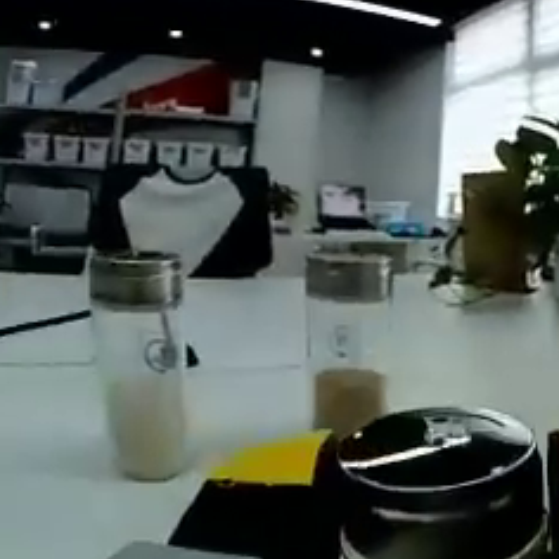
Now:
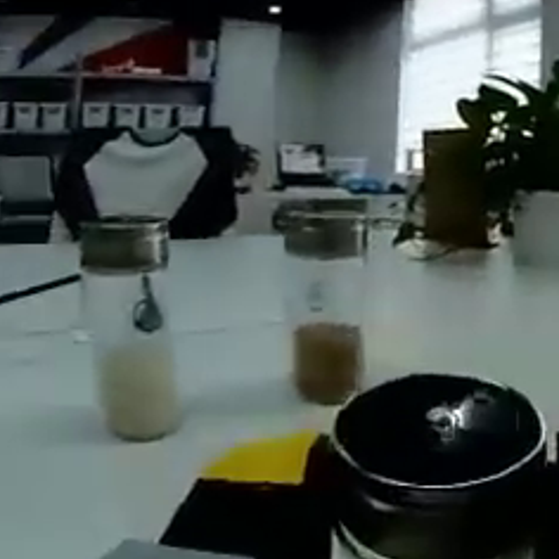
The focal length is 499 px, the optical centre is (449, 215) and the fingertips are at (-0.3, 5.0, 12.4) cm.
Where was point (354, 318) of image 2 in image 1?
[379, 364]
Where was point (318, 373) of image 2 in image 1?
[338, 418]
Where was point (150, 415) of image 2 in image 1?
[159, 455]
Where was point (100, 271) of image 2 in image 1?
[112, 306]
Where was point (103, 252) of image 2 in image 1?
[112, 286]
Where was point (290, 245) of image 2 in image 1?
[310, 287]
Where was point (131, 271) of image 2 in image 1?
[145, 307]
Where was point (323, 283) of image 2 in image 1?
[348, 327]
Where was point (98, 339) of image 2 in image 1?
[109, 374]
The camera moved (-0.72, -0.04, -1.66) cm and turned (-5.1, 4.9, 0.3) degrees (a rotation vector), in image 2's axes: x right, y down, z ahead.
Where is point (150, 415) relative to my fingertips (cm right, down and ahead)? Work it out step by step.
In image 1: (159, 455)
Lens distortion: too large to triangulate
Depth by eye ≈ 22.3 cm
Right of the camera ≈ -16.5 cm
Down from the camera ≈ 11.1 cm
From the fingertips = (right, down, depth) - fingertips = (-16.5, 11.1, 22.3) - (-0.3, 5.0, 12.4) = (-16.2, 6.1, 9.9) cm
Would the fingertips close on that exact spot? no
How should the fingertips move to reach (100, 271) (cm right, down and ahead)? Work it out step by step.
In image 1: (112, 306)
Lens distortion: noticeable, but triangulation still works here
Corrected for the turn = (112, 306) rotated by (5.1, -4.9, -0.3) degrees = (51, 267)
Parallax in x = 51 - 100 = -49 px
Pixels from centre = 51 - 449 = -398 px
Depth = (focal length × move right - pixels from centre × move ahead) / parallax = (499 × (-0.72) - (-398) × (-1.66)) / (-49) = (-359.28 - 660.68) / (-49) = -1019.96 / (-49) = 20.8 cm
Right of the camera ≈ -17.8 cm
Down from the camera ≈ 2.8 cm
From the fingertips = (right, down, depth) - fingertips = (-17.8, 2.8, 20.8) - (-0.3, 5.0, 12.4) = (-17.5, -2.2, 8.4) cm
Would the fingertips close on that exact spot? no
